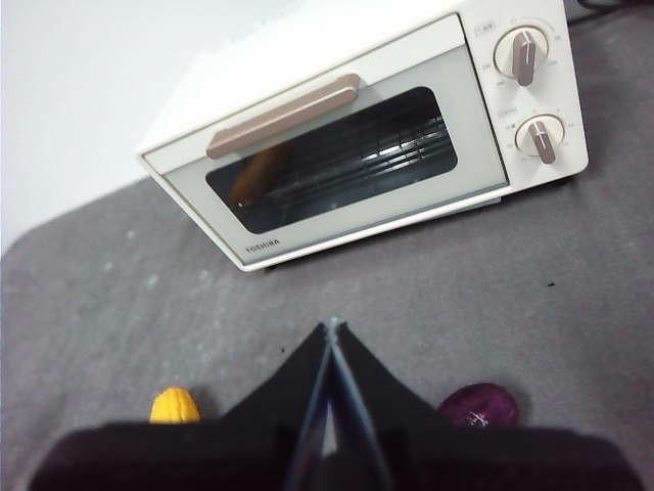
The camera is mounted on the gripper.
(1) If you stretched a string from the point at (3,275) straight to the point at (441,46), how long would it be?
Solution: About 37.8 inches.
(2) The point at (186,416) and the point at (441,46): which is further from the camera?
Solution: The point at (186,416).
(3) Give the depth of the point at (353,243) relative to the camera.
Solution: About 19.9 inches.
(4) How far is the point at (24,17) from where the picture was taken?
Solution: About 28.5 inches.
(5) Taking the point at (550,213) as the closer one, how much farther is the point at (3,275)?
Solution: About 19.8 inches.
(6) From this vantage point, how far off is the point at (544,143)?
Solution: About 14.2 inches.
